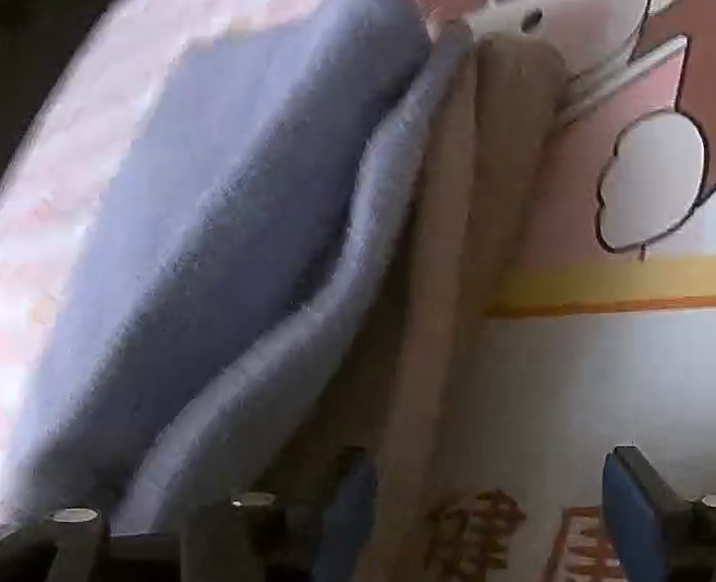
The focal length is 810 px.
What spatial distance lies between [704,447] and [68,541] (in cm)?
13.1

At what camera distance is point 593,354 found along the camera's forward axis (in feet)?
0.632

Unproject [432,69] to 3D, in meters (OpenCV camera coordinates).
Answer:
(0.018, -0.058, 0.206)

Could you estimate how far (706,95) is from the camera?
0.205m

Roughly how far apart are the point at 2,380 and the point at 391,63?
1.248ft

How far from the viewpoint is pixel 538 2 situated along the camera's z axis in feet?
0.914

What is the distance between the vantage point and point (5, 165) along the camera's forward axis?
28.25 inches

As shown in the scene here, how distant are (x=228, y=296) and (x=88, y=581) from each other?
0.347ft

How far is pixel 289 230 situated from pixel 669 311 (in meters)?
0.091

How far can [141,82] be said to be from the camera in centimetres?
56.1

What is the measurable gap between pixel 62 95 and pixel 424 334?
24.97 inches

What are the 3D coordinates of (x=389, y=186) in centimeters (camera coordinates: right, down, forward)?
(0.7, -2.3, 18.0)

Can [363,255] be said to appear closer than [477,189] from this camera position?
Yes

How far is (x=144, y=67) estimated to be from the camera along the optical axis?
0.575 meters

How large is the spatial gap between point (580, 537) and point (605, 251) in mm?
76

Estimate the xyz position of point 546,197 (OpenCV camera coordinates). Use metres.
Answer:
(0.054, -0.027, 0.230)

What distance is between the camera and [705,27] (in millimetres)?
217

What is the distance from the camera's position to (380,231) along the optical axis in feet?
0.571

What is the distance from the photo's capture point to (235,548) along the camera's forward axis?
0.086 metres
